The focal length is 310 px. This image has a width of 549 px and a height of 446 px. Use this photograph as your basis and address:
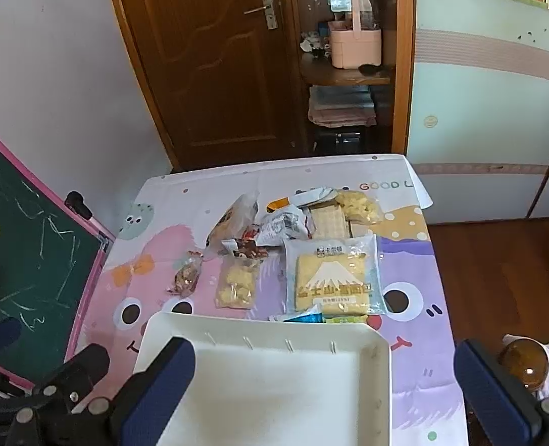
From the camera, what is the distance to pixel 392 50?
2.604 ft

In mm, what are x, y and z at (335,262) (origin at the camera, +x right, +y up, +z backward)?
(90, -58, -446)

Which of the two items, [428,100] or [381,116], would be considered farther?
[381,116]

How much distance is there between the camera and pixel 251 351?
410mm

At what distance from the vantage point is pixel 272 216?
49.5cm

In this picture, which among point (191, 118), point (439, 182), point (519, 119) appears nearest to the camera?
point (519, 119)

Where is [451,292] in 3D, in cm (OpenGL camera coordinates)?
(70.7, -27.5, -107.1)

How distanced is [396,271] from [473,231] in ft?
3.561

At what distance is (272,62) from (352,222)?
1155 millimetres

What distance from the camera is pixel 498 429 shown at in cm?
5.7

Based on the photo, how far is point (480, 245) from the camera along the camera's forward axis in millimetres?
1181

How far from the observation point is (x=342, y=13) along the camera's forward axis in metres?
1.147

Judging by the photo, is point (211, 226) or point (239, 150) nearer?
point (211, 226)

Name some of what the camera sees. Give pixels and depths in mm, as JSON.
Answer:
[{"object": "small nut bag", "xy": [186, 276], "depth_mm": 503}]

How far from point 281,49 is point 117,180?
1000 millimetres

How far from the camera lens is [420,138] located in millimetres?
987

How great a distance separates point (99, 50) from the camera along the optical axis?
113.9cm

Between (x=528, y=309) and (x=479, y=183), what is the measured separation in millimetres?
587
